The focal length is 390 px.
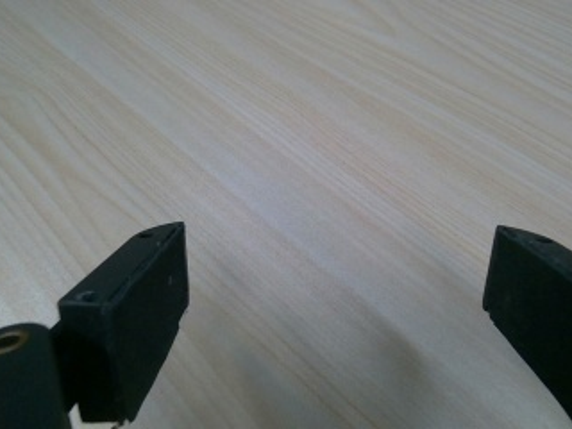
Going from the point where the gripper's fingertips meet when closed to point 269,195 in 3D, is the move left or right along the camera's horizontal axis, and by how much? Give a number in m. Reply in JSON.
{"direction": "left", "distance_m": 0.019}

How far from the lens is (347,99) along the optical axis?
18.0cm

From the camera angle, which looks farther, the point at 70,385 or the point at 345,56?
the point at 345,56

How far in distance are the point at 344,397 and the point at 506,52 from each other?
0.639 ft

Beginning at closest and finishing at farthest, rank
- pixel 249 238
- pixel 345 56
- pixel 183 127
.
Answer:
pixel 249 238 < pixel 183 127 < pixel 345 56

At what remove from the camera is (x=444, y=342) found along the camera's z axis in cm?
12.5

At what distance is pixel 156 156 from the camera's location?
15.9 cm

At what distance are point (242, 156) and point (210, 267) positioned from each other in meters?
0.050

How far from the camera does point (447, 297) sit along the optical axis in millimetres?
132

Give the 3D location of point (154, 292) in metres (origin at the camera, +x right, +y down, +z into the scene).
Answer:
(-0.025, 0.015, 0.076)

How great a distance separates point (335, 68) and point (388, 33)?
0.044 meters

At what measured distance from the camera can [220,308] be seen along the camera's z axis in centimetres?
12.9

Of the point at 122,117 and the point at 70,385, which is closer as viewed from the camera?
the point at 70,385

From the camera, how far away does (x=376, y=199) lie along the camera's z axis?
152mm

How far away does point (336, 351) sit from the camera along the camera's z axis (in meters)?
0.123

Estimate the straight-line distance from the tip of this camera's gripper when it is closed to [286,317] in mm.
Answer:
34

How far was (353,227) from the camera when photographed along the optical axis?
14.5 cm

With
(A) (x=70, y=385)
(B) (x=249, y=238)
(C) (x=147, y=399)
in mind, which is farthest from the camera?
(B) (x=249, y=238)

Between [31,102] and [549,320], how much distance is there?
202 mm

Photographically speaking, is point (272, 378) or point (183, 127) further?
point (183, 127)

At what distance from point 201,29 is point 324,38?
64mm

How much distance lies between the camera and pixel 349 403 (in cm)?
11.5

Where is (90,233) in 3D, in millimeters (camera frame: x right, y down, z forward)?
(-70, 7, 141)

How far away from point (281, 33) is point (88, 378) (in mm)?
187

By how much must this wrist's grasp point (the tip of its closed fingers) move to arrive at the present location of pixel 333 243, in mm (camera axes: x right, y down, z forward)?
(5, 4, 30)

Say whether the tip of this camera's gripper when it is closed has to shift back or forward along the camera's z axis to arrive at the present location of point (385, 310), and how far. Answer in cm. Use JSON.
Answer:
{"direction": "forward", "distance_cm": 1.8}

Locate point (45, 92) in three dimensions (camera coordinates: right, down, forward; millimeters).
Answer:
(-107, -55, 175)
